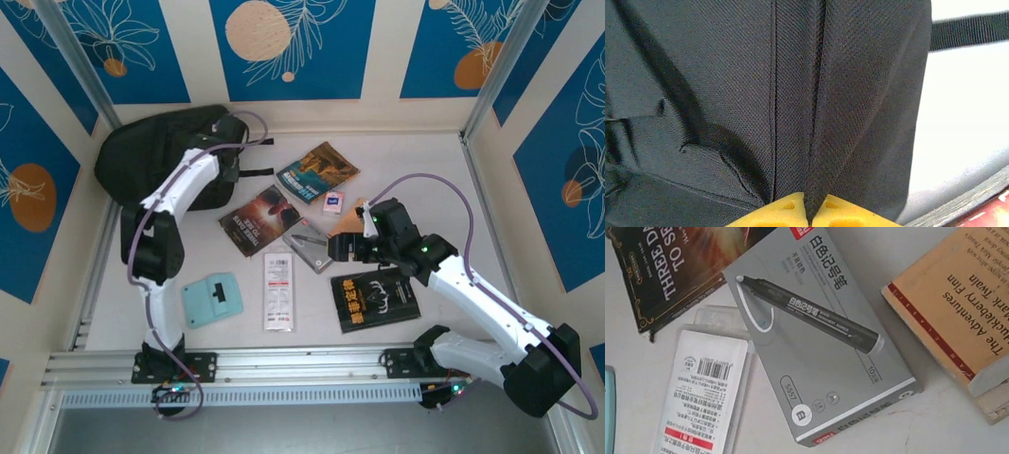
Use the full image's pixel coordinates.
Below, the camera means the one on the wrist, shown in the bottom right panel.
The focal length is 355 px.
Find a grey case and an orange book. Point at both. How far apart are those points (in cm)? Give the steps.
Grey case: at (822, 340), depth ≈ 23.0 cm
Orange book: at (989, 313), depth ≈ 19.6 cm
Offset across the image ≈ 8.9 cm
Depth offset = 23.0 - 19.6 = 3.4 cm
Distance = √(offset across the image² + depth offset²) = √(8.9² + 3.4²) = 9.5 cm
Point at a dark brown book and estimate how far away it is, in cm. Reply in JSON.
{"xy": [709, 232], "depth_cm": 32.2}
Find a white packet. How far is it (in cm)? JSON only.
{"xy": [691, 448], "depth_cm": 30.4}
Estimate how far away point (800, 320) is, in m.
0.240
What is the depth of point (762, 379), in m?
0.286
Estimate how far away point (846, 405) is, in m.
0.218
